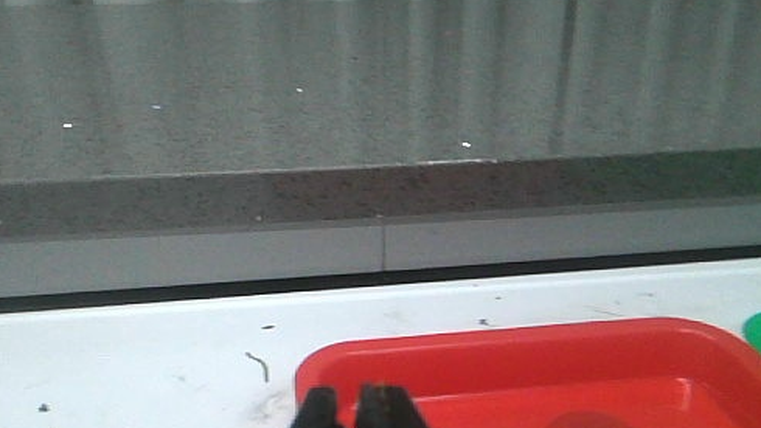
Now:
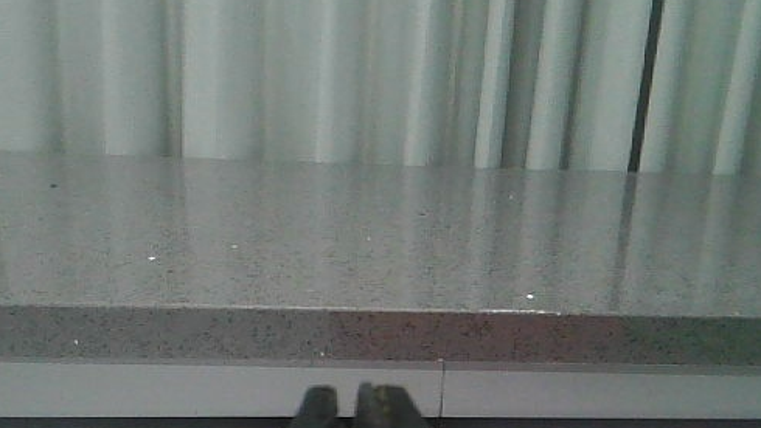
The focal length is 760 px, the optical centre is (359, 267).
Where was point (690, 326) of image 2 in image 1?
[625, 164]
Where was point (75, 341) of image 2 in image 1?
out of view
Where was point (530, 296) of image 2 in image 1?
[467, 145]
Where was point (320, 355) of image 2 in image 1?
[257, 220]
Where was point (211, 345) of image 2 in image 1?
[143, 216]
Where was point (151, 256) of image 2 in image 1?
[67, 123]
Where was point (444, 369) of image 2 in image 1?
[383, 225]
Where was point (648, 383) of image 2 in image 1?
[584, 223]
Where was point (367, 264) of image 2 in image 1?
[299, 119]
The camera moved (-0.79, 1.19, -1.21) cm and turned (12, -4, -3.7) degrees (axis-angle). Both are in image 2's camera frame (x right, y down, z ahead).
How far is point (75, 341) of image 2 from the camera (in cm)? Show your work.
Same point in image 1: out of view, so can't triangulate
Depth ≈ 52.4 cm
